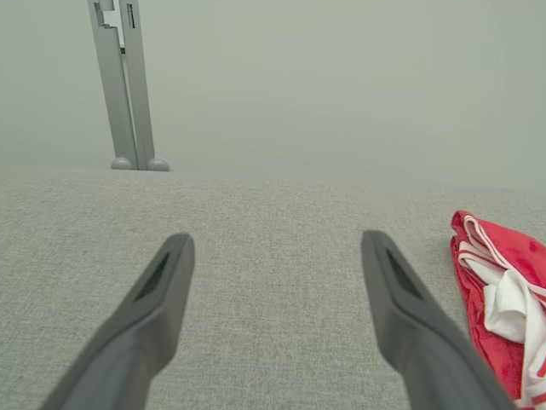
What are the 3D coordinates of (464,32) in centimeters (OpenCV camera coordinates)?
(31.2, -28.1, 69.4)

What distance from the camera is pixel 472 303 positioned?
273 millimetres

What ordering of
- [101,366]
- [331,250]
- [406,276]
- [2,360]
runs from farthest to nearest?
1. [331,250]
2. [2,360]
3. [406,276]
4. [101,366]

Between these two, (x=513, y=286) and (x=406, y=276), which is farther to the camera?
(x=513, y=286)

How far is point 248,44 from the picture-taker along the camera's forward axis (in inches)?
27.35

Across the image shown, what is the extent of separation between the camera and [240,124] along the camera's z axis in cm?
76.3

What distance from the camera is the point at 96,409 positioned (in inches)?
2.48

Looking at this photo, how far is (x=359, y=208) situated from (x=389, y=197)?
1.88 inches

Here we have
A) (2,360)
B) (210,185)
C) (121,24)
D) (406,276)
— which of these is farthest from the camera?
(121,24)

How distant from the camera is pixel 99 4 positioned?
66.1cm

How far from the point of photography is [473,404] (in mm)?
64

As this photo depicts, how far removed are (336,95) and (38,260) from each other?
573 mm

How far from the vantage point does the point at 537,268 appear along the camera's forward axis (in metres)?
0.280

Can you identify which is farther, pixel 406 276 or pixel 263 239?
pixel 263 239

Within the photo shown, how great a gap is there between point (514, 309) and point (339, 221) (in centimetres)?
16.0

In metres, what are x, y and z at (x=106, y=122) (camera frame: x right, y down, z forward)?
(-0.302, -0.149, 0.756)

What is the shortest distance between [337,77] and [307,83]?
53 mm

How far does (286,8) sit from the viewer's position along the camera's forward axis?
67.0 cm

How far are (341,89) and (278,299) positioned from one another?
539 mm

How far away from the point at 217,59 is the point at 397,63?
0.302 m

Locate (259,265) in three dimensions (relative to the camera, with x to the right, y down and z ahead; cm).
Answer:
(-1.0, 4.5, 30.8)

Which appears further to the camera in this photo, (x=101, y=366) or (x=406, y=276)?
(x=406, y=276)

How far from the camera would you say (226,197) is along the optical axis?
0.404 m
